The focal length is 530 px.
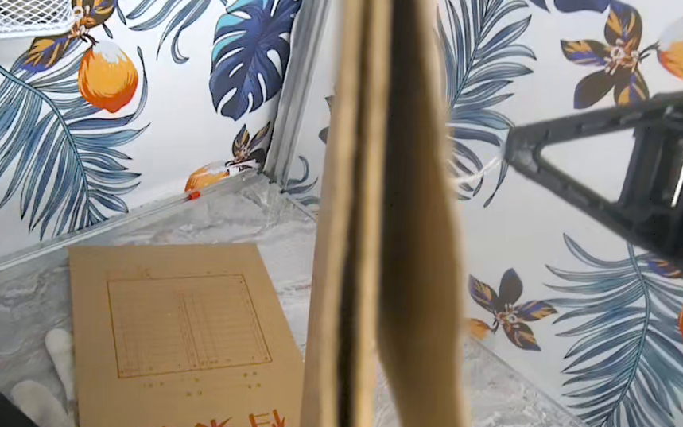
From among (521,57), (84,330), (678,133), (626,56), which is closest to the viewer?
(678,133)

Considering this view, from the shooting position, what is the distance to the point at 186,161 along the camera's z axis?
2.570ft

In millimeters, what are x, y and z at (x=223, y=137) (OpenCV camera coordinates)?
(-179, -105, 826)

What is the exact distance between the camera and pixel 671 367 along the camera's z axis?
0.661 metres

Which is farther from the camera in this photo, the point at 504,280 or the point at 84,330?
the point at 504,280

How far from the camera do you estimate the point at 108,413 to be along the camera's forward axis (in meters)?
0.494

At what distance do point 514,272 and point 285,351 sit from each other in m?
0.351

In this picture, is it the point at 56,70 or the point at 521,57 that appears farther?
the point at 521,57

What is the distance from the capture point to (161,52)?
0.660m

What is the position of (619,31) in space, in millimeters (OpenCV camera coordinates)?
(311, -188, 609)

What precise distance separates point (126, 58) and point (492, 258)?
53.7 centimetres

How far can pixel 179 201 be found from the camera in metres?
0.784

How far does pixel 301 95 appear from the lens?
860 mm

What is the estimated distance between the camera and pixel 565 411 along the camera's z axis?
2.261 feet

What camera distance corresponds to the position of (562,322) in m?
0.731

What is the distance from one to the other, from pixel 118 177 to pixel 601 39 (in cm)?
60.4

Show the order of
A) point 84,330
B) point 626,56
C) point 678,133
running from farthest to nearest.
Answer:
1. point 626,56
2. point 84,330
3. point 678,133

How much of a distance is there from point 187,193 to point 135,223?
4.23 inches

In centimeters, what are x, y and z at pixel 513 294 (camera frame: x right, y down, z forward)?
(24.9, 11.1, 76.5)

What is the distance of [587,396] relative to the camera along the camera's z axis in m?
0.735

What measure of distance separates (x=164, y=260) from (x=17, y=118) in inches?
8.54

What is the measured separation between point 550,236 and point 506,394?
204mm

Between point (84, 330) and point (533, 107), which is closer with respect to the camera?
point (84, 330)
